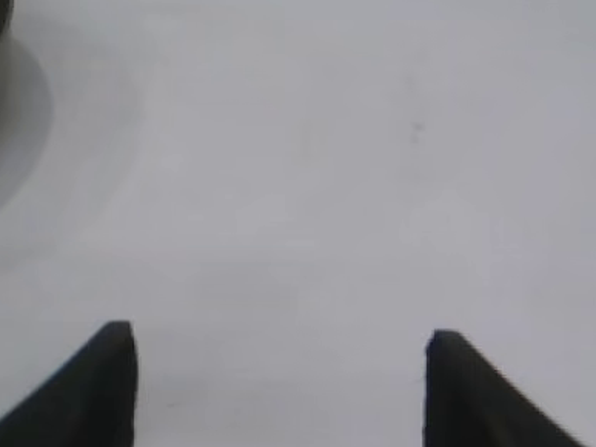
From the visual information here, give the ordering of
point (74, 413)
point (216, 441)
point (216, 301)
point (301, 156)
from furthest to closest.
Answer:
point (301, 156) > point (216, 301) > point (216, 441) > point (74, 413)

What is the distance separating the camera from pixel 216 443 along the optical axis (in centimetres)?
34.8

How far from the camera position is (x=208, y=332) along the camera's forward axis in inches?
14.91

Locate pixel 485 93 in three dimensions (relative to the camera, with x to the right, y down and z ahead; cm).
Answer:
(11.5, -8.0, 48.2)

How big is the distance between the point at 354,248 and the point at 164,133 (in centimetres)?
13.3

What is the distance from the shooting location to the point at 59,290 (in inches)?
15.34

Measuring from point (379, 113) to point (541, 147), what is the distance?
3.74 inches

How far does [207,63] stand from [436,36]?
152 millimetres

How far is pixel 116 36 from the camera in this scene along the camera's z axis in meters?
0.505

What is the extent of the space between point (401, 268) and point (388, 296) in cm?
1.8

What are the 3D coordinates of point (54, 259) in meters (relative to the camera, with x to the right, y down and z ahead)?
(-0.123, 0.018, 0.401)

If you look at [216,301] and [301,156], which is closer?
[216,301]

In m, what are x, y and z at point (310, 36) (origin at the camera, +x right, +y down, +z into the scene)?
(0.008, -0.123, 0.510)

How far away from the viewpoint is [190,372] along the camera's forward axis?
36.7cm

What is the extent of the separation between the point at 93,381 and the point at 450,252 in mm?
328

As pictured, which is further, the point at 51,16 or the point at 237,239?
the point at 51,16

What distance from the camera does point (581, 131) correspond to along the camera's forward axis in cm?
46.5

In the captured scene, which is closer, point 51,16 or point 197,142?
point 197,142

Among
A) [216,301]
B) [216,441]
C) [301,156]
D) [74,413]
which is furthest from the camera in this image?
[301,156]

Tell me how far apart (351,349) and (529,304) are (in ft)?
0.301

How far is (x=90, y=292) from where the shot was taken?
1.279ft

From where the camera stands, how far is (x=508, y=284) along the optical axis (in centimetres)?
40.0

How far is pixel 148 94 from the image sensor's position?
473 mm
